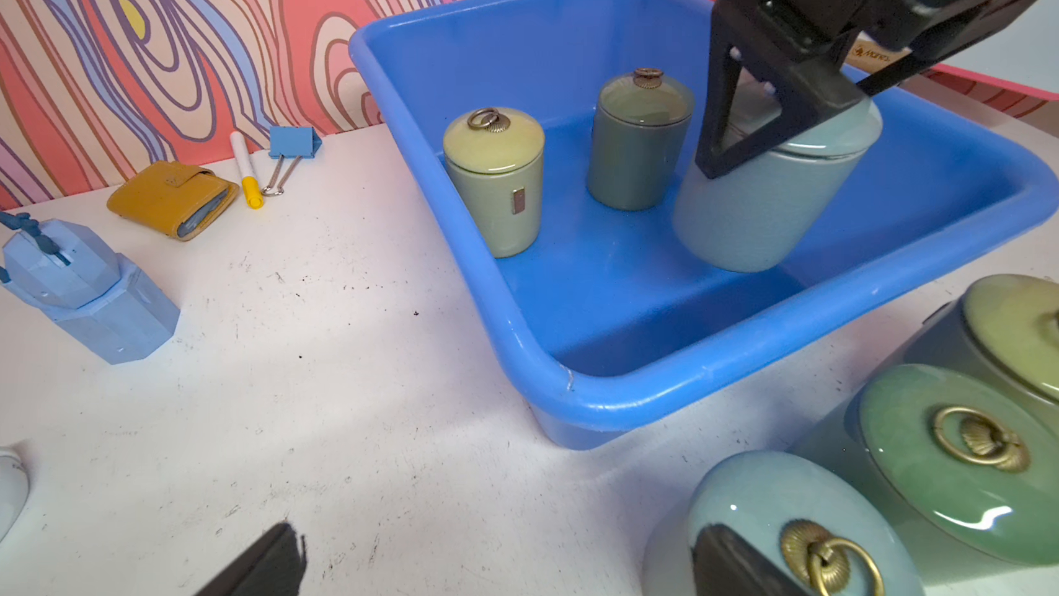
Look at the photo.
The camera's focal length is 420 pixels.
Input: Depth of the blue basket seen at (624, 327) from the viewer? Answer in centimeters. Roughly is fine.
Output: Its depth is about 32cm.
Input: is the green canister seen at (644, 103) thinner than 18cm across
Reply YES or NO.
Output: YES
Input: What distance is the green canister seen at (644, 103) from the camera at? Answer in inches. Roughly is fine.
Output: It's about 13in away.
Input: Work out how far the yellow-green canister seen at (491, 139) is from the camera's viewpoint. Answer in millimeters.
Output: About 304mm.
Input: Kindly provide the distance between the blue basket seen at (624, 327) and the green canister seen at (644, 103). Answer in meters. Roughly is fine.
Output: Close to 0.17m.
